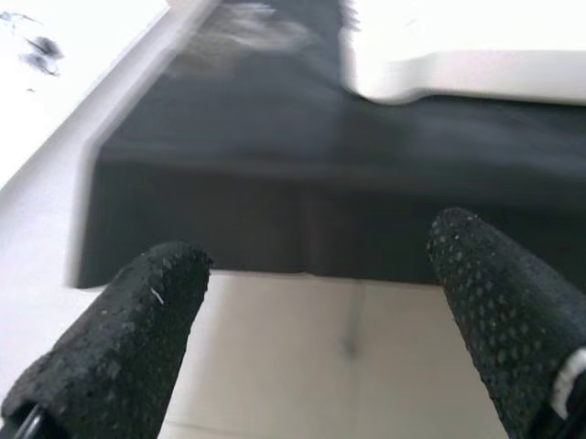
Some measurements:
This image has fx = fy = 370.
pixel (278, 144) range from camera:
22.4 centimeters.
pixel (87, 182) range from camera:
21.2 centimeters.
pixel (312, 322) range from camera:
84.8 centimeters.
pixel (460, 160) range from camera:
20.7 centimeters.
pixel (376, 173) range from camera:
20.6 centimeters.
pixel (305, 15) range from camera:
32.8 centimeters.
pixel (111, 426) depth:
5.8 centimeters.
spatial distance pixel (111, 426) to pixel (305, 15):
34.8 centimeters.
